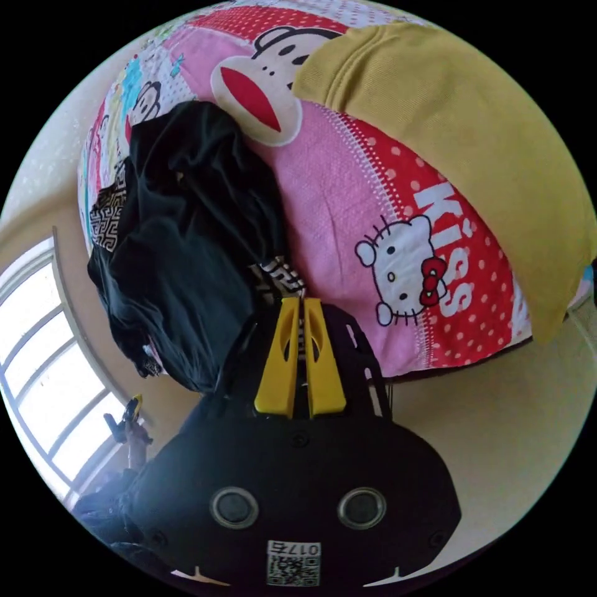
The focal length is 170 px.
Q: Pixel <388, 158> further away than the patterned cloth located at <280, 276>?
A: no
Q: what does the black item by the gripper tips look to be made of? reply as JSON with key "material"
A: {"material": "fabric"}
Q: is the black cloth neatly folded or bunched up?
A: The black cloth is bunched up and wrinkled.
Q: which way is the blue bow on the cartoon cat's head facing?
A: The bow is red, not blue.
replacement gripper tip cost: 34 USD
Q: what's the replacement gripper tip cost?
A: 34 USD
